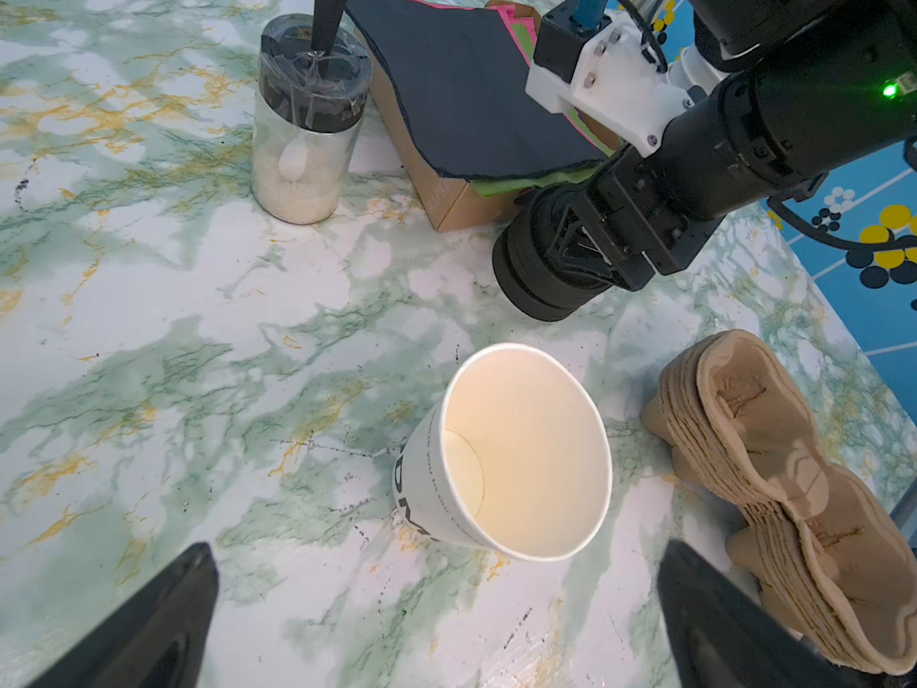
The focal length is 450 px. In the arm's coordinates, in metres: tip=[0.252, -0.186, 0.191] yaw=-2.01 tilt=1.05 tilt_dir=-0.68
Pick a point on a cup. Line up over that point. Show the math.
Cup: pixel (525, 426)
Where the gripper would land: (299, 581)
Offset right in the picture: about 0.103 m
Offset up in the picture: about 0.069 m
Picture right, in the arm's axes = (cos(yaw), sin(yaw)) = (cos(-2.01), sin(-2.01)) = (-0.425, -0.905)
Picture up, in the arm's axes = (-sin(yaw), cos(yaw)) = (0.905, -0.425)
Move = offset right * picture right + offset up * picture up = 0.103 * (-0.425, -0.905) + 0.069 * (0.905, -0.425) = (0.019, -0.123) m
New position = tip + move = (0.252, -0.186) + (0.019, -0.123) = (0.271, -0.309) m
Distance to move = sqrt(0.019^2 + (-0.123)^2) = 0.124 m
Lined up already (within 0.02 m)? 0.124 >= 0.02, so no
